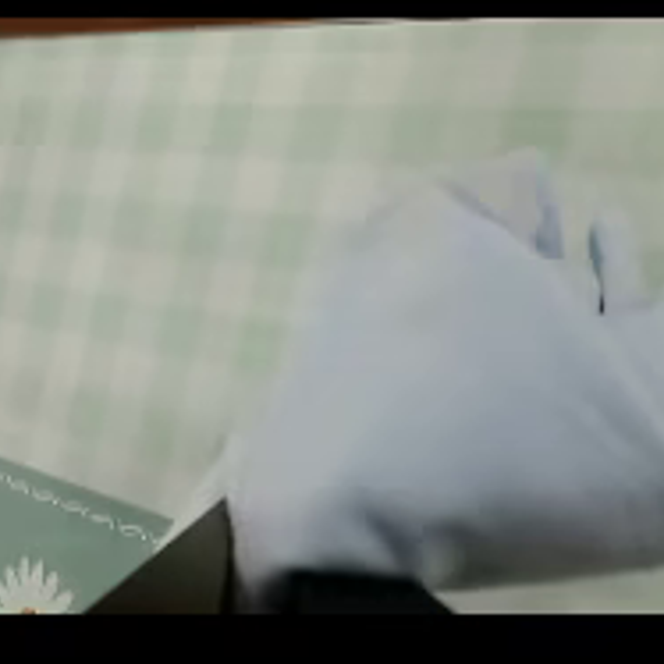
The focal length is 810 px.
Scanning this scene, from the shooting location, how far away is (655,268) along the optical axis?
1.559ft

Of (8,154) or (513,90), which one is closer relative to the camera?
(513,90)

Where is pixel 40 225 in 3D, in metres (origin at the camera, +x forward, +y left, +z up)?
(0.722, 0.264, 0.097)

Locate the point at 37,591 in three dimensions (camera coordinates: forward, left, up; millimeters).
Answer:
(667, 250, -221)

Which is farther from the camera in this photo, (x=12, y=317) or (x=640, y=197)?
(x=12, y=317)

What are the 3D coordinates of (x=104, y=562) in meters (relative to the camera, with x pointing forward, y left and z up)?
(0.636, 0.182, -0.186)

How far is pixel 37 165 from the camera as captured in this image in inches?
28.88

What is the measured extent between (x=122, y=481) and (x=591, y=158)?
414 mm

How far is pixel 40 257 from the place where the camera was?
0.717 metres

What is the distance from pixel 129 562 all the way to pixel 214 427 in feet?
0.432

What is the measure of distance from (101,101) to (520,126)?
1.224 ft

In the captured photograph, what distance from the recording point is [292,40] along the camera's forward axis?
61.3 centimetres

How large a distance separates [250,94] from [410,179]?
0.157 metres

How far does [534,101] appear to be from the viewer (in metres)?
0.519

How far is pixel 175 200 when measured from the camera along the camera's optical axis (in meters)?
0.648

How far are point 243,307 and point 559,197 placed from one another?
0.765 ft

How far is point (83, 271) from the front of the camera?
2.259 feet

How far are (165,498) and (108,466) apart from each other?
0.065 meters

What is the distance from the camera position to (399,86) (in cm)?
56.6

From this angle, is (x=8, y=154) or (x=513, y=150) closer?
(x=513, y=150)

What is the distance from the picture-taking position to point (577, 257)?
0.495 m
